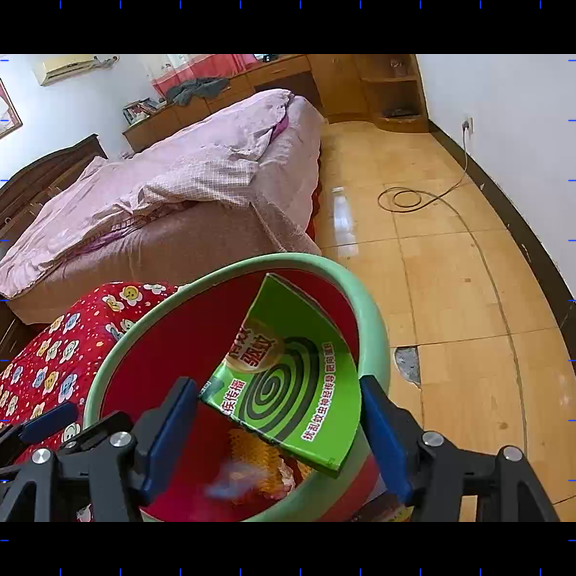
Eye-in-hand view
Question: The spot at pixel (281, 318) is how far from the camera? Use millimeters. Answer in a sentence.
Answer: Seen from the camera, the spot at pixel (281, 318) lies at a depth of 118 mm.

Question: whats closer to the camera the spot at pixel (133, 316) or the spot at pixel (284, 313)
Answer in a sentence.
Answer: The nearer to the camera, of the spot at pixel (133, 316) and the spot at pixel (284, 313), is the spot at pixel (284, 313).

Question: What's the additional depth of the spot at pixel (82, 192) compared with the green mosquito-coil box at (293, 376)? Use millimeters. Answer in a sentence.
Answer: Seen from the camera, the spot at pixel (82, 192) lies further off than the green mosquito-coil box at (293, 376) by about 1743 mm.

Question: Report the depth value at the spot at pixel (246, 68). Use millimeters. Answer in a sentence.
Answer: The camera is separated from the spot at pixel (246, 68) by 2509 mm.

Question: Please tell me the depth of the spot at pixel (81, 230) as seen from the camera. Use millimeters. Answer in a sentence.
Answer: The spot at pixel (81, 230) appears at a camera distance of 977 mm.

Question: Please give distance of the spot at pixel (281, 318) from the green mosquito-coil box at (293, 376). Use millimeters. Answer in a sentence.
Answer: A string stretched from the spot at pixel (281, 318) to the green mosquito-coil box at (293, 376) would measure 24 mm.

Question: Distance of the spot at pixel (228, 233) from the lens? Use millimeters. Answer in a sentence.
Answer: Looking through the camera, the spot at pixel (228, 233) is about 765 mm away.

